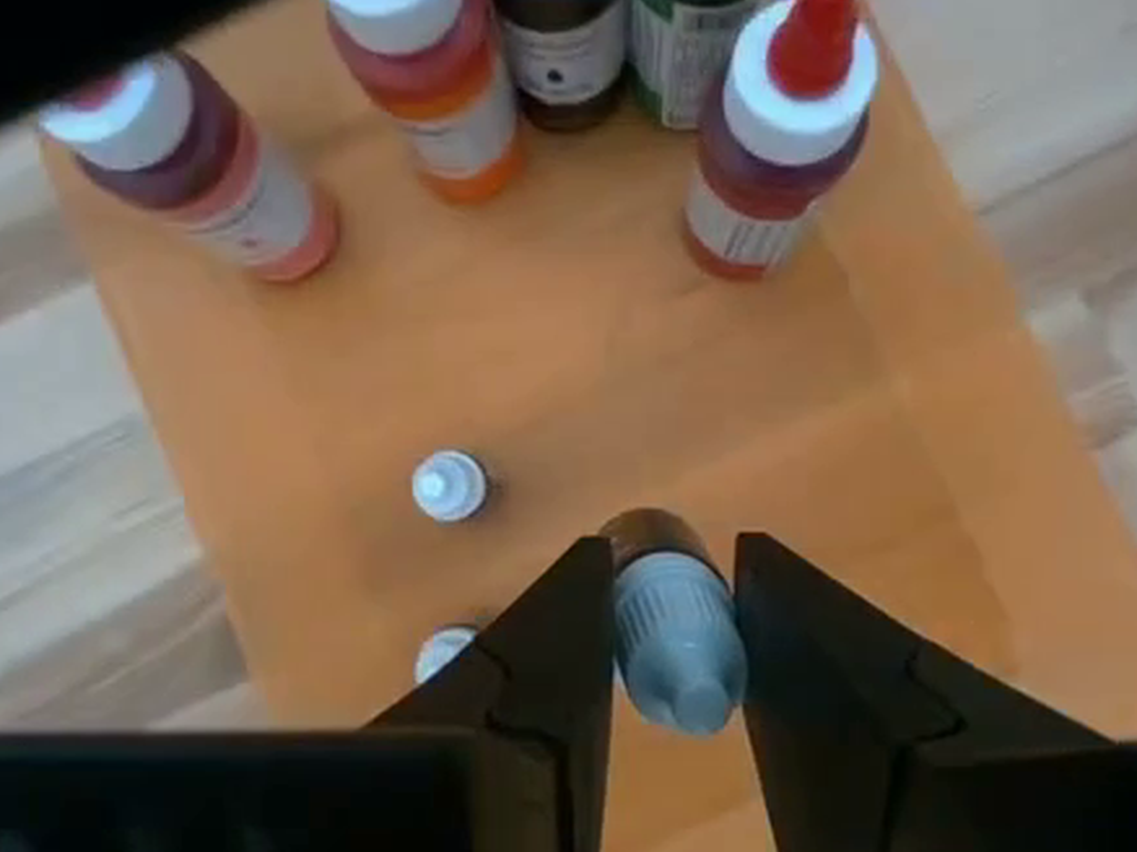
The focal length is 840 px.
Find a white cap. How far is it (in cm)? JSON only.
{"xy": [123, 133], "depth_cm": 15.9}
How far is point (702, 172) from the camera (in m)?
0.19
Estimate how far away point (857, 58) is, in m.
0.15
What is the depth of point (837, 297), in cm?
24.7
